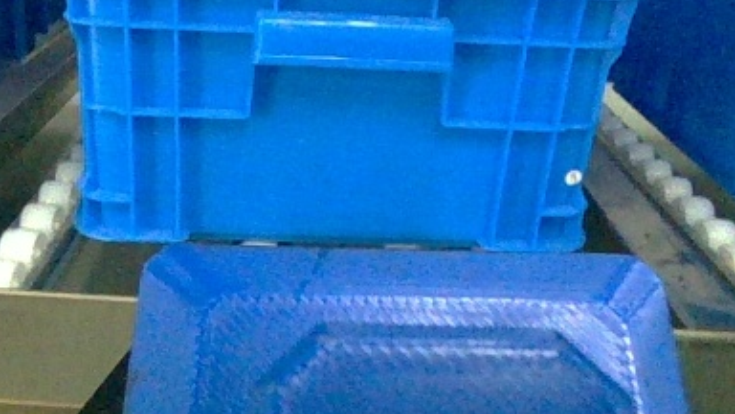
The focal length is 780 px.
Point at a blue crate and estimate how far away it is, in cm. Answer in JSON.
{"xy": [267, 64], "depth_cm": 41.7}
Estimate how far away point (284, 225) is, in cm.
46.1
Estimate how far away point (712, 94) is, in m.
0.608
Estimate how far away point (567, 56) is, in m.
0.418
